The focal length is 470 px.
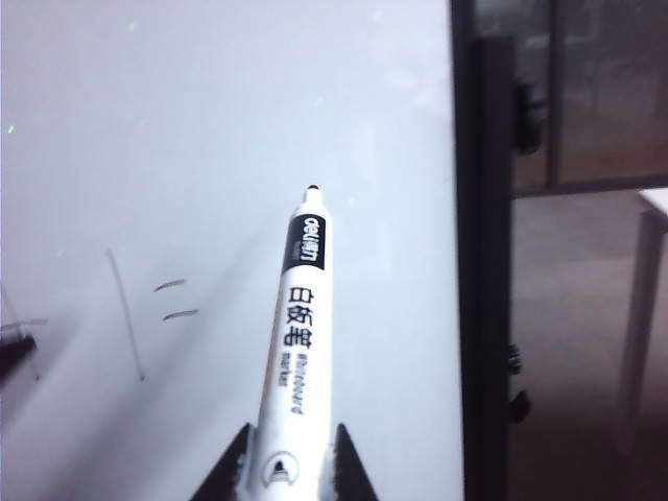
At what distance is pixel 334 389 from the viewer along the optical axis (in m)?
0.419

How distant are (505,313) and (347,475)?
0.997 ft

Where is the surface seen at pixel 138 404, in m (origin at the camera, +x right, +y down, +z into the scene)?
(-0.184, 0.142, 0.435)

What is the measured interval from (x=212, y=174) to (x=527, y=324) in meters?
1.808

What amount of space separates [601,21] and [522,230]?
1.172 metres

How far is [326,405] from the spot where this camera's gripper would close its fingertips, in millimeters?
9

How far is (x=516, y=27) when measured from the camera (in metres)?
2.568

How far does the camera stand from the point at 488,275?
34.5 cm

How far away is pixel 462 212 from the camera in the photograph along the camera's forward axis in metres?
0.341

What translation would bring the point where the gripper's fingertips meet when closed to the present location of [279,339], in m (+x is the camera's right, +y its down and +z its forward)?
(-0.005, -0.016, 0.015)

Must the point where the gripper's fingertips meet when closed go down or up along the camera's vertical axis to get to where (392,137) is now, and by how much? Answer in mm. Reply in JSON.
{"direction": "up", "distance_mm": 114}

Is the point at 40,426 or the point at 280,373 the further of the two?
the point at 40,426

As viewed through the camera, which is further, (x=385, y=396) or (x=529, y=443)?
(x=529, y=443)

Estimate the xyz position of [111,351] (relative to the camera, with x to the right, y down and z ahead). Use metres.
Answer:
(-0.197, 0.088, 0.410)

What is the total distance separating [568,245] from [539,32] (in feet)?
3.805

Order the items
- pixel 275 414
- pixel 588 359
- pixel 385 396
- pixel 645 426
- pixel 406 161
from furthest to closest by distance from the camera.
pixel 588 359
pixel 645 426
pixel 385 396
pixel 406 161
pixel 275 414

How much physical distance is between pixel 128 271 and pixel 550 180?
2.997 meters

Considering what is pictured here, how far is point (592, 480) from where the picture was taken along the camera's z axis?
50.23 inches

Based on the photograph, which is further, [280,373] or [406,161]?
[406,161]

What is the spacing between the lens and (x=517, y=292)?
2.103 m

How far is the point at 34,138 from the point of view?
0.333 metres

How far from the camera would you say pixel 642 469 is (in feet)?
4.216

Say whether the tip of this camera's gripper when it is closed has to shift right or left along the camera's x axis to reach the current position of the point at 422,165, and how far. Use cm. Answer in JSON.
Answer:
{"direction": "right", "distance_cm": 6.6}

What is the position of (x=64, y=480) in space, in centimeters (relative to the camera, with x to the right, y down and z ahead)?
(-28.2, 23.7, 48.6)

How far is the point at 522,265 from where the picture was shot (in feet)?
7.592

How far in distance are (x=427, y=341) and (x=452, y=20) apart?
0.240m

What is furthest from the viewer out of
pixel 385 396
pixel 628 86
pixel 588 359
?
pixel 628 86
